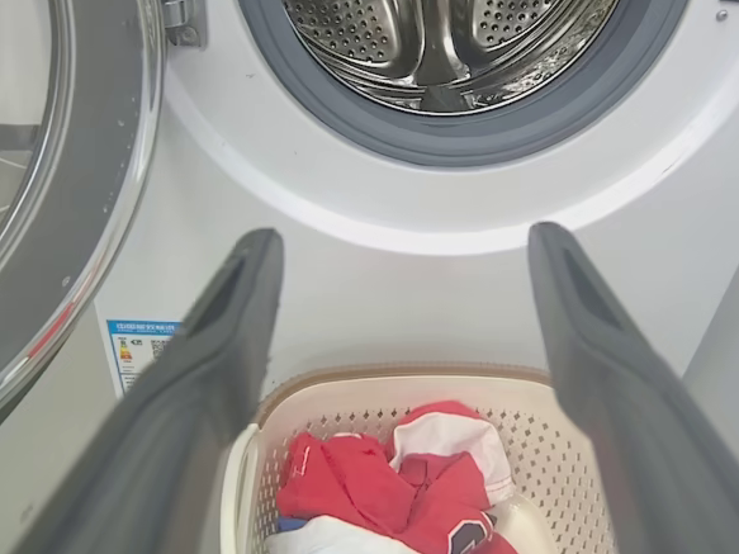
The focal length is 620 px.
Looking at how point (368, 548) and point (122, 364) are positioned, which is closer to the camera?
point (368, 548)

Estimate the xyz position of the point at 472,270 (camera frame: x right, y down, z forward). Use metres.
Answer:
(0.094, -0.006, 0.573)

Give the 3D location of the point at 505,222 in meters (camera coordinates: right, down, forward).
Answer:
(0.122, -0.049, 0.557)

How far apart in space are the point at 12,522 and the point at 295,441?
0.927 ft

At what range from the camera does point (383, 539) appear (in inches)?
18.32

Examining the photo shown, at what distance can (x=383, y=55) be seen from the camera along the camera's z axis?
84.4cm

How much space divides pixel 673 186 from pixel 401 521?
0.364 metres

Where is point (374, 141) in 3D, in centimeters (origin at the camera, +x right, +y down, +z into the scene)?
(0.3, -11.2, 50.8)

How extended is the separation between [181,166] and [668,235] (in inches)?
16.95

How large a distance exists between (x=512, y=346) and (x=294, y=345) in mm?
219

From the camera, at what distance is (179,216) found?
530 millimetres

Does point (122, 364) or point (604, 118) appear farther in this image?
point (122, 364)

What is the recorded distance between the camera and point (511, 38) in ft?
2.605

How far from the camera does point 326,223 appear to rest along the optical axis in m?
0.544

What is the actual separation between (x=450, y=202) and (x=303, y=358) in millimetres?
222

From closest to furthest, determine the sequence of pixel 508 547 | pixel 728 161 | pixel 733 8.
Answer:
pixel 733 8
pixel 728 161
pixel 508 547

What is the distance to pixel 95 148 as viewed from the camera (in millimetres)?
338

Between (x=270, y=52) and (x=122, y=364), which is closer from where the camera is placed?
(x=270, y=52)

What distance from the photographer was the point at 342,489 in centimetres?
51.6

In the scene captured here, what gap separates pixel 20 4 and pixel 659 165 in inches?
18.62

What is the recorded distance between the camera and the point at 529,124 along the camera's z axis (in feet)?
1.647

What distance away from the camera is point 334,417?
0.578 meters

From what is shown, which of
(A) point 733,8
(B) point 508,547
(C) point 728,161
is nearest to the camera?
(A) point 733,8
